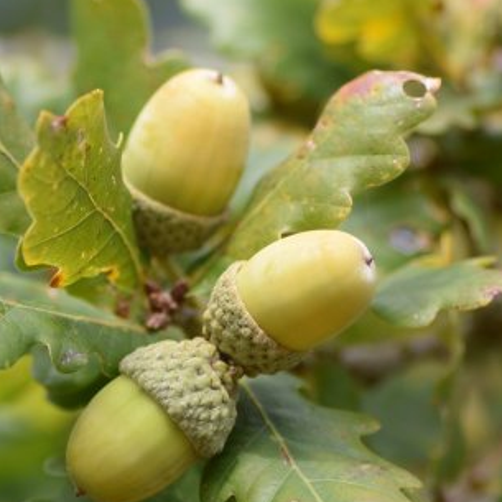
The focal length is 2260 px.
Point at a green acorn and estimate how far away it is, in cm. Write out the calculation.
Location: (186, 158)
Edges: (160, 252), (211, 71)
Apparent span = sqrt((211 - 160)**2 + (252 - 71)**2) = 188 px
Physical span ~ 2.7 cm
Distance = focal length * physical span / apparent span = 2260 * 2.7 / 188 = 32.5 cm
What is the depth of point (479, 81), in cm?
39.4
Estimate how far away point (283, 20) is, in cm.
40.8
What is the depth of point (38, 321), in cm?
31.0
